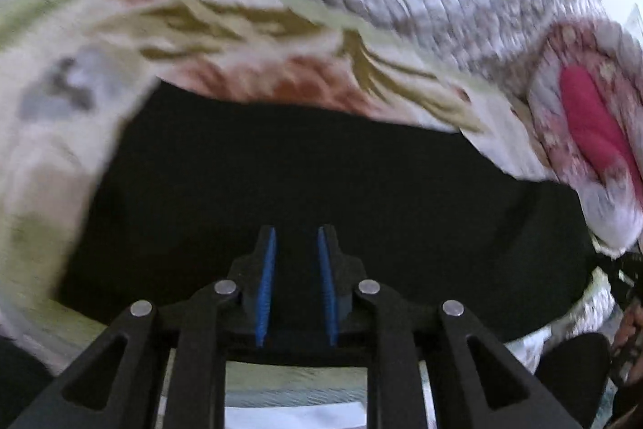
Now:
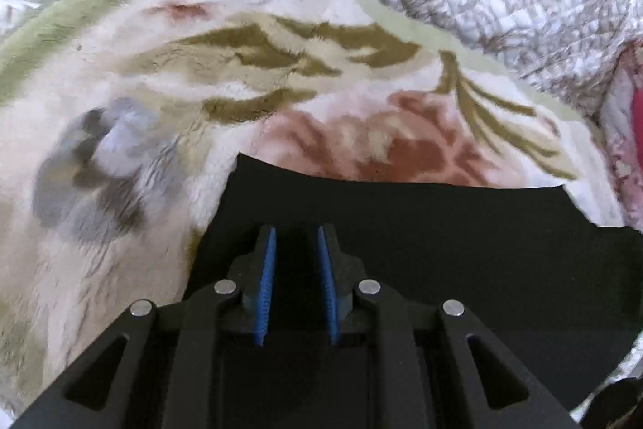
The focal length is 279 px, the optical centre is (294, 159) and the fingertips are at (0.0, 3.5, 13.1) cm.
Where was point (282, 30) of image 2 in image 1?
[203, 8]
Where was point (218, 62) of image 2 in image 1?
[154, 27]
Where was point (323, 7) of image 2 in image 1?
out of view
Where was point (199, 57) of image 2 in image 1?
[142, 24]
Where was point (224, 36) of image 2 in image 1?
[160, 12]
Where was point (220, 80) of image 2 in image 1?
[154, 38]
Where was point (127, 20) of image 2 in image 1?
[94, 1]
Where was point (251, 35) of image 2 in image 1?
[179, 11]
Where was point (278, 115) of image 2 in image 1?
[189, 60]
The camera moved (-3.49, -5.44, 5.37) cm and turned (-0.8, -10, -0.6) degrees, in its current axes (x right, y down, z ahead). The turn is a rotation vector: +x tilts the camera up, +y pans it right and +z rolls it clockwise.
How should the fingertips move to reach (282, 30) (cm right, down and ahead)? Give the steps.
Match in image 1: (203, 8)
Lens distortion: too large to triangulate
Estimated depth ≈ 17.5 cm
Right of the camera ≈ -0.8 cm
Down from the camera ≈ -8.8 cm
Offset = (right, down, depth) − fingertips = (-0.8, -8.8, 17.5) − (0.0, 3.5, 13.1) = (-0.8, -12.3, 4.4) cm
Between the fingers? no
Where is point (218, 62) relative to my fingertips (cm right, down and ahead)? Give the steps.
Match in image 1: (154, 27)
Lens distortion: too large to triangulate
Estimated depth ≈ 14.3 cm
Right of the camera ≈ -4.1 cm
Down from the camera ≈ -5.3 cm
Offset = (right, down, depth) − fingertips = (-4.1, -5.3, 14.3) − (0.0, 3.5, 13.1) = (-4.1, -8.8, 1.2) cm
Between the fingers? no
